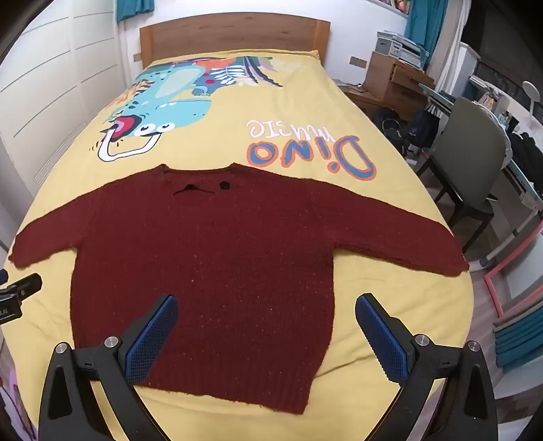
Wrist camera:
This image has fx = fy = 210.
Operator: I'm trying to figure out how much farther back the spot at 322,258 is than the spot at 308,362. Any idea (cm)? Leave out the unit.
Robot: 10.0
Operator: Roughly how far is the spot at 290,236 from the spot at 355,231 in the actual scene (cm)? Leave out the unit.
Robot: 13.3
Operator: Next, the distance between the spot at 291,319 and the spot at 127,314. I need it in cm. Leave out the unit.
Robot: 26.7
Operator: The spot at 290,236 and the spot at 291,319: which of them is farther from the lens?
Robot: spot at 290,236
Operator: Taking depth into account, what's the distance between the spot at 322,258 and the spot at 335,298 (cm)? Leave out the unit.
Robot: 7.2
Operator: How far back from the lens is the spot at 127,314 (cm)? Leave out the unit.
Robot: 26.4
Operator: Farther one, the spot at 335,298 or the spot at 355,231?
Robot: spot at 355,231
